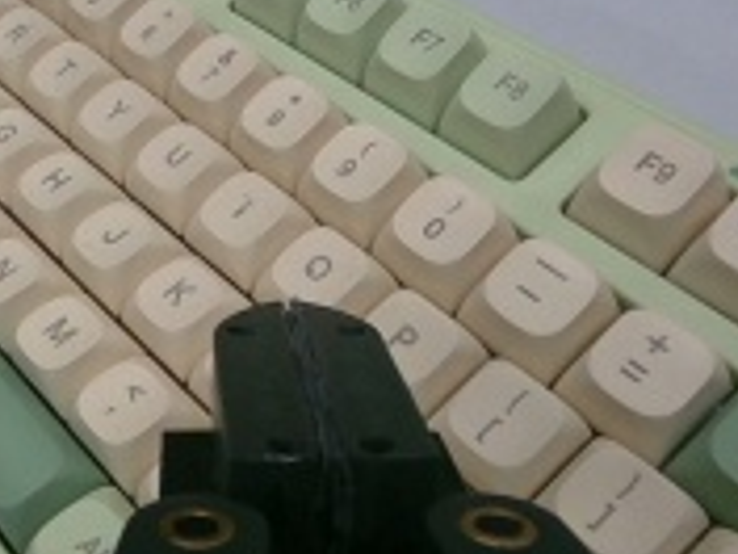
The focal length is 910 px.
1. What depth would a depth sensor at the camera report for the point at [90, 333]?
5.8 in.
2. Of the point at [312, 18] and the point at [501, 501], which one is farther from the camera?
The point at [312, 18].
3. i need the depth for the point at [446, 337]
5.6 in.
